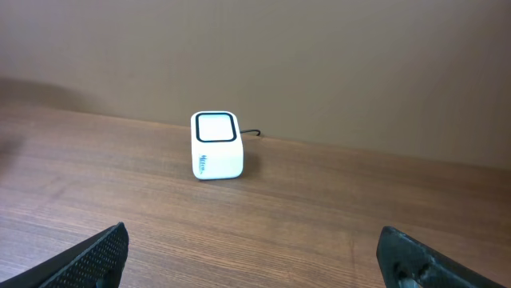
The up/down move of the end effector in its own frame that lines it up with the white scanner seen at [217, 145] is 11.8 centimeters down.
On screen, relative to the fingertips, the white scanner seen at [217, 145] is higher.
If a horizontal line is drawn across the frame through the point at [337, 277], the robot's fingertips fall above it.
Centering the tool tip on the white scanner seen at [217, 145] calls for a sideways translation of 6.4 centimeters to the left.
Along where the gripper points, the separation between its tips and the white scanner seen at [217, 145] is 33.4 centimeters.
